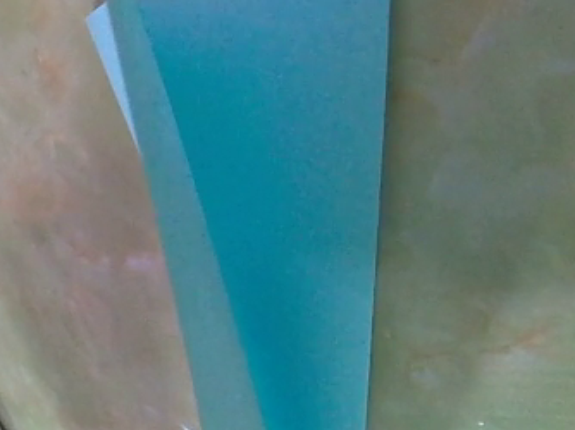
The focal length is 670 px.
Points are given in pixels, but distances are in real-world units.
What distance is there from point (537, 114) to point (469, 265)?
0.095ft

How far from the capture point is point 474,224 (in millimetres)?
107

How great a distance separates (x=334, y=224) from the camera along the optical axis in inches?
4.78

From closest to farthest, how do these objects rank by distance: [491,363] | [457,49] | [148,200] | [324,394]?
[457,49], [491,363], [324,394], [148,200]

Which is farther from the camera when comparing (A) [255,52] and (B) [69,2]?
(B) [69,2]

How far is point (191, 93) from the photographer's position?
12.6 cm

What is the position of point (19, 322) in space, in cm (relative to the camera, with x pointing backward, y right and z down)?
(-30.3, -12.7, 5.1)

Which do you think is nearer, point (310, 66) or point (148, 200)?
point (310, 66)

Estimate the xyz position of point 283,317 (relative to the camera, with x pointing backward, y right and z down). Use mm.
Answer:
(-140, -1, 21)

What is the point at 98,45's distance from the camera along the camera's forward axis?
0.493 ft

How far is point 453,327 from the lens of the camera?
0.393ft

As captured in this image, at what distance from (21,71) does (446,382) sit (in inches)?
5.39

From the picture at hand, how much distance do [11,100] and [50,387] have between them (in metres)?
0.18

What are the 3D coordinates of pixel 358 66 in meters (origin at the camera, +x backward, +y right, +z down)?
(-0.104, 0.010, -0.022)

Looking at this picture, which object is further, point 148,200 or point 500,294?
point 148,200

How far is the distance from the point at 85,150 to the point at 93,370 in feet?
0.39

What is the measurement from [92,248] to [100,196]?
0.03m

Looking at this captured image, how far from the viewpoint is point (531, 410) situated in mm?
117

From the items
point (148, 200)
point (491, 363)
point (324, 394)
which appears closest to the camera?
point (491, 363)

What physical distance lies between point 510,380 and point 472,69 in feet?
0.18

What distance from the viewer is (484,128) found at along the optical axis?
0.10 metres

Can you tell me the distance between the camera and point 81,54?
0.514ft

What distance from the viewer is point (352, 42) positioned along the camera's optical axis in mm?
102
